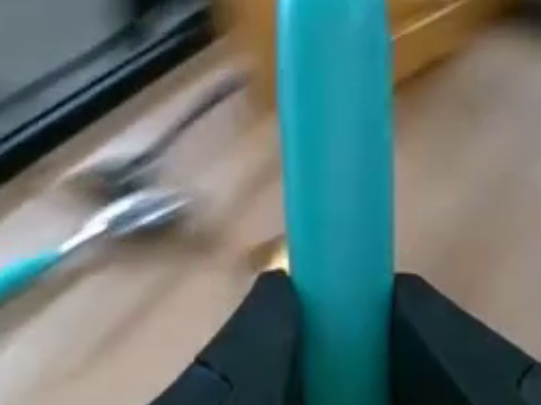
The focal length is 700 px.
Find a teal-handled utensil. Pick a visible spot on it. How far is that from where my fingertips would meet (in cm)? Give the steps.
Where the fingertips would meet: at (349, 308), depth ≈ 11.0 cm
Teal-handled utensil: at (335, 98), depth ≈ 9.3 cm
Forward = object depth − fingertip depth = 9.3 − 11.0 = -1.7 cm
Right of the fingertips ≈ -0.3 cm
Down from the fingertips ≈ -3.1 cm
Straight-line distance = √(forward² + right² + down²) = √((-1.7)² + (-0.3)² + (-3.1)²) = 3.5 cm
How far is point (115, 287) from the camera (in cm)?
35.6
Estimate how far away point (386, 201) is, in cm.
9.7
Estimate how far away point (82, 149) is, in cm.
45.2
